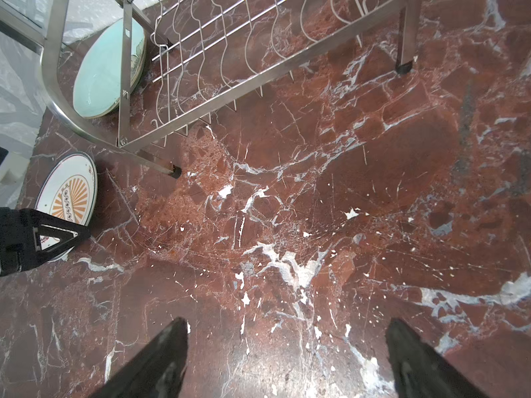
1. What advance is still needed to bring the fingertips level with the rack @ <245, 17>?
36.4 cm
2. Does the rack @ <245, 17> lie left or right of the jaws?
Left
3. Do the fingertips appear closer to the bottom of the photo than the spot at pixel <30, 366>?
No
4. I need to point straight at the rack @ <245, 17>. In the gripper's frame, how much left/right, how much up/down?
Left 5.5 cm and up 16.8 cm
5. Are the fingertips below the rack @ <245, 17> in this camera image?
Yes
